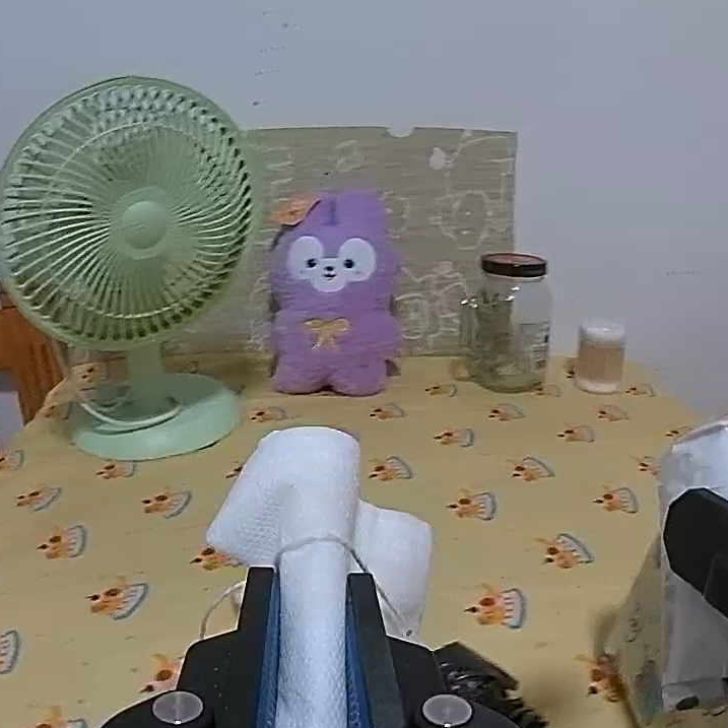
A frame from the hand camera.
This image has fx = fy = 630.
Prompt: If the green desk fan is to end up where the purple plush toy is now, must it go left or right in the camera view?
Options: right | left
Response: right

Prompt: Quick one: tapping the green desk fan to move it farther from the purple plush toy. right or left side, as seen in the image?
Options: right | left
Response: right

